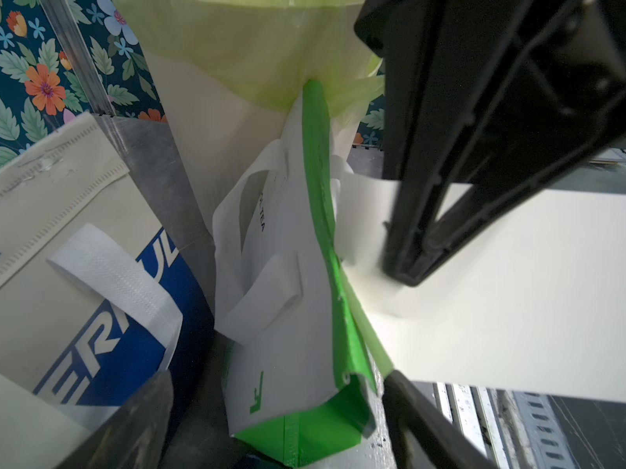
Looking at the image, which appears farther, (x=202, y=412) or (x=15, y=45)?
(x=15, y=45)

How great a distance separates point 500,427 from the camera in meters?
0.32

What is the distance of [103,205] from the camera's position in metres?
0.14

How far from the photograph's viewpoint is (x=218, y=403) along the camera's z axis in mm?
281

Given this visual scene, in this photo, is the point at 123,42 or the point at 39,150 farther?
the point at 123,42

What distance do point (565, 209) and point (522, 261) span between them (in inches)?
0.86

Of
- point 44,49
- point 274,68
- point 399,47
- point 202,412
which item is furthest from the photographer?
point 44,49

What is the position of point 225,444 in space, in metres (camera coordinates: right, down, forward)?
(-0.091, 0.204, 0.262)

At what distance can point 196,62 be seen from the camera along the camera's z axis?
0.629 ft

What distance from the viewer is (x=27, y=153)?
10.5 centimetres

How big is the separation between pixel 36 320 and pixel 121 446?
0.380 ft

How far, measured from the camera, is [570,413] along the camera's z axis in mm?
340

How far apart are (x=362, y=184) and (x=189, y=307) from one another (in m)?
0.22

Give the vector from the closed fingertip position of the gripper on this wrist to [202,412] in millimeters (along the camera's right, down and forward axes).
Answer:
(-111, 132, 181)

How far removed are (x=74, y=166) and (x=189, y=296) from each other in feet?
0.45

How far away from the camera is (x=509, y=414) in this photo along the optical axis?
328 mm

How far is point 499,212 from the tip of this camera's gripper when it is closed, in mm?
88

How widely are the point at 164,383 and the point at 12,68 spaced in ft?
2.25

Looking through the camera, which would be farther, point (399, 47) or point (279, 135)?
point (279, 135)

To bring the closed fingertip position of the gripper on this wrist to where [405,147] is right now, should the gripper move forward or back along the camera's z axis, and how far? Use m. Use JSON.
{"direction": "back", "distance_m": 0.022}

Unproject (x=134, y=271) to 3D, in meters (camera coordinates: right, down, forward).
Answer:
(-0.113, 0.022, 0.154)

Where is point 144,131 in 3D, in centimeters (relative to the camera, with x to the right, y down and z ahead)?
(-38.7, -22.1, 56.2)

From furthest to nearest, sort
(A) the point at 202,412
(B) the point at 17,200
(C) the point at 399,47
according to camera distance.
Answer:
(A) the point at 202,412 > (B) the point at 17,200 > (C) the point at 399,47

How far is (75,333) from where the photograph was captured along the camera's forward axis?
0.14 m

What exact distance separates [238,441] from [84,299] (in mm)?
215

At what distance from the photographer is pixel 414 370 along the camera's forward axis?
102 millimetres

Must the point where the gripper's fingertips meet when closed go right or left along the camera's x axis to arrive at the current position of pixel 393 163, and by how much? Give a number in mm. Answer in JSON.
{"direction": "right", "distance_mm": 32}
